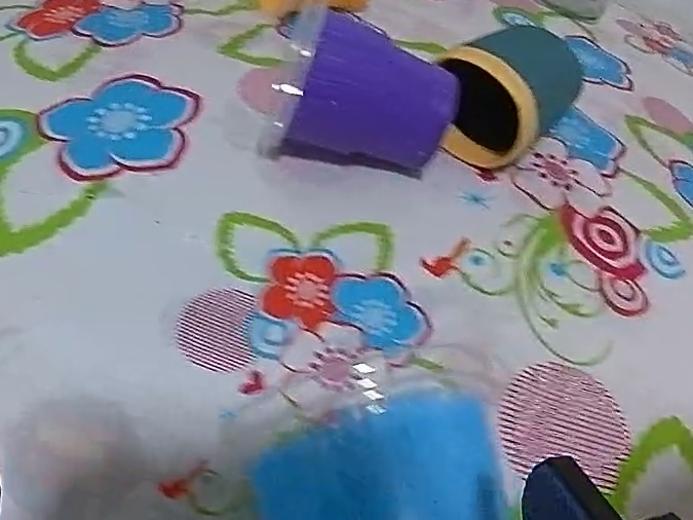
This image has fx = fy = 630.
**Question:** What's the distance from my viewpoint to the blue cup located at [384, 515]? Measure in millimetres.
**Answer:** Around 127 millimetres

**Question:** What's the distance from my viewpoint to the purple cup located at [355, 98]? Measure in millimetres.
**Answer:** Around 266 millimetres

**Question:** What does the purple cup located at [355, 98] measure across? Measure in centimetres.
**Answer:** Around 8.3 centimetres

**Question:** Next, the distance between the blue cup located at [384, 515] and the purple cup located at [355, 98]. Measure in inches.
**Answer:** Around 7.5 inches

